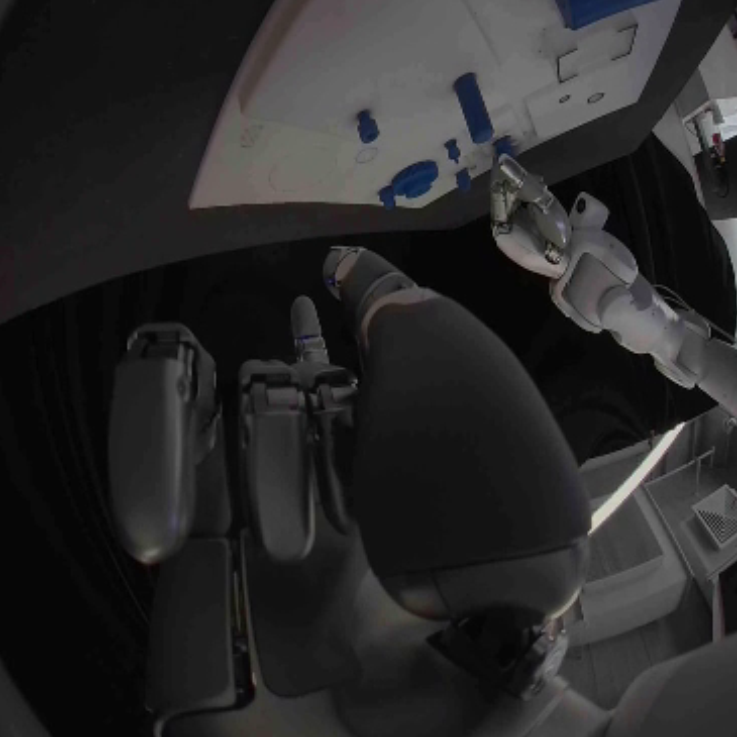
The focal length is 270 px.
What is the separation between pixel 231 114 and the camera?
0.116 m

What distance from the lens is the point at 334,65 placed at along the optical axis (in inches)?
3.87

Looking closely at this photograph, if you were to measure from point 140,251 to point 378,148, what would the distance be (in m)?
0.249

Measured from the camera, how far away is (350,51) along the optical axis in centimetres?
9.3

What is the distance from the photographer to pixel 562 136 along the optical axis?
27.9cm

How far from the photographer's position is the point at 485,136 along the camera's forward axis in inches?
5.40

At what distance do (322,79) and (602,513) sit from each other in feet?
5.900

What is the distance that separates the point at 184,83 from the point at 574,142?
529 mm

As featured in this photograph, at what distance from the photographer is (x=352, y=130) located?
0.513 feet

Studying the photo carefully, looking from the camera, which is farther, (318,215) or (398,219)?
(398,219)

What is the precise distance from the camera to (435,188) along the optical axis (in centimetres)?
38.0

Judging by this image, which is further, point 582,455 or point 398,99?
point 582,455

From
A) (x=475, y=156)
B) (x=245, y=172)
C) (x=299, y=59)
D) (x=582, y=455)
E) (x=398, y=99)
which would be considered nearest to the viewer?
(x=299, y=59)

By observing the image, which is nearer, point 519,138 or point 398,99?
point 398,99

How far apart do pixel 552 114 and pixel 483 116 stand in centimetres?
17.5

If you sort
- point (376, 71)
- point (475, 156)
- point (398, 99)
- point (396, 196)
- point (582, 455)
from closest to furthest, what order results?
point (376, 71)
point (398, 99)
point (475, 156)
point (396, 196)
point (582, 455)

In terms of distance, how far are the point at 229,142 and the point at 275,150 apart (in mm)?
39

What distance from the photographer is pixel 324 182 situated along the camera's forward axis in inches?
9.68

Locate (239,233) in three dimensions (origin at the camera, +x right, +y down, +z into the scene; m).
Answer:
(-0.154, -0.125, 0.281)

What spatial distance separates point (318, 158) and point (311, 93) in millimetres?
92

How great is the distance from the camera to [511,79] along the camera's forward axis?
0.149m

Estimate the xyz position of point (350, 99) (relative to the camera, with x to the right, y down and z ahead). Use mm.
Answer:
(-12, -126, 127)

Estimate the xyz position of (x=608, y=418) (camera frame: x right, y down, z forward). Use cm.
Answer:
(103.6, 20.5, 88.8)
